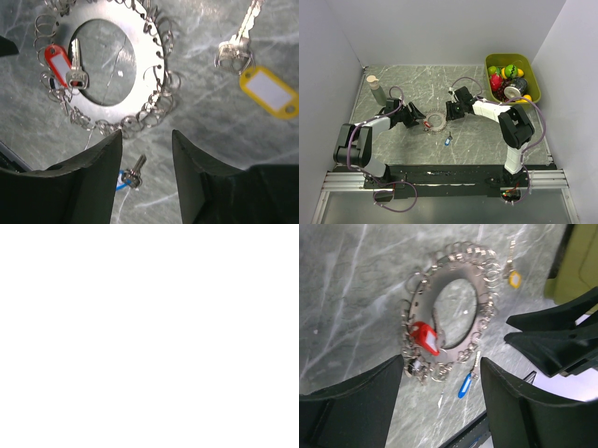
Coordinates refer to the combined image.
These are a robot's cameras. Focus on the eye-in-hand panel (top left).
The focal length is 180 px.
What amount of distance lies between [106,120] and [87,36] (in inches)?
3.64

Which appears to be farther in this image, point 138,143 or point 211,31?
point 138,143

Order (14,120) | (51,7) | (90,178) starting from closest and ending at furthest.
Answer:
(90,178) → (51,7) → (14,120)

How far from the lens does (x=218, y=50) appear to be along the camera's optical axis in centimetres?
14.2

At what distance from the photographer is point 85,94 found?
0.702ft

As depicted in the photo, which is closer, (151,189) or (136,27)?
(136,27)

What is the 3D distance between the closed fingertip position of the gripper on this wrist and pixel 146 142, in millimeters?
53

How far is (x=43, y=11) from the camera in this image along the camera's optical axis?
0.652ft

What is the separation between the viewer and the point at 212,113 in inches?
6.28

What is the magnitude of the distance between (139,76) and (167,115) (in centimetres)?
4.6

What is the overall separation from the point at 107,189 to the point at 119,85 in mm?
112

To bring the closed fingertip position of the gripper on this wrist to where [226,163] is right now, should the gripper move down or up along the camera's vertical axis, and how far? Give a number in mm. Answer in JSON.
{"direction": "down", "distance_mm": 30}

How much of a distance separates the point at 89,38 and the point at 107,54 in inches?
1.00

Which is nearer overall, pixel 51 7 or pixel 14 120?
pixel 51 7

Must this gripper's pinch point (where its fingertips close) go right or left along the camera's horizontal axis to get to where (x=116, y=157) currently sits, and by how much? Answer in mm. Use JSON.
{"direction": "left", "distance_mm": 20}

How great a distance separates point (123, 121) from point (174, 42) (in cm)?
9.9

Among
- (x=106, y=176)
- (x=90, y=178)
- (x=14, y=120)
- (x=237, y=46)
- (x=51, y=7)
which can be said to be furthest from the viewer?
(x=14, y=120)

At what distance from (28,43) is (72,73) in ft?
0.255

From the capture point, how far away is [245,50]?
134 mm

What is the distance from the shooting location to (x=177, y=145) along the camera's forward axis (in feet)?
0.394

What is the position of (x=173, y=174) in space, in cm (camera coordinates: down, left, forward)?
(6.9, -2.2, 19.9)

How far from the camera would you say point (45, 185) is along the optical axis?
4.7 cm

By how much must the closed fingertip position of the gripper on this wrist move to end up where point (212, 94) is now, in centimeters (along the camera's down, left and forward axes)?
(-3.2, -5.5, 0.5)

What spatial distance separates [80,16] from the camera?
0.182 metres

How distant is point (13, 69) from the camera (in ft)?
0.839

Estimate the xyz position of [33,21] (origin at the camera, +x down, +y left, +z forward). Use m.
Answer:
(-0.104, 0.138, 0.210)

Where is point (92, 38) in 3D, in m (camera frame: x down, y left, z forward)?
(-0.074, 0.061, 0.185)
